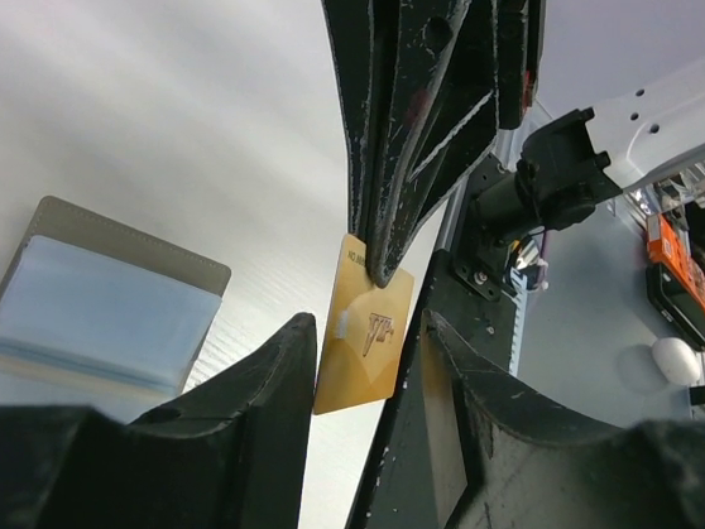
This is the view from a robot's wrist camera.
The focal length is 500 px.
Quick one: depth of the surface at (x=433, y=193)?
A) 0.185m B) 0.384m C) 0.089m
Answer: A) 0.185m
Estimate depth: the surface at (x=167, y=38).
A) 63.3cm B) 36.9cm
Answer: B) 36.9cm
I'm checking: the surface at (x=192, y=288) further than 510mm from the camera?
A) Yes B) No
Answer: B) No
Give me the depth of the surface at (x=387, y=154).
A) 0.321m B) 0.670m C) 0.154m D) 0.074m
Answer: C) 0.154m
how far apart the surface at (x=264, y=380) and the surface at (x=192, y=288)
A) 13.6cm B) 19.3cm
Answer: B) 19.3cm
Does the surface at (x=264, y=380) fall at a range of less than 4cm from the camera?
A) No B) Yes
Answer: A) No
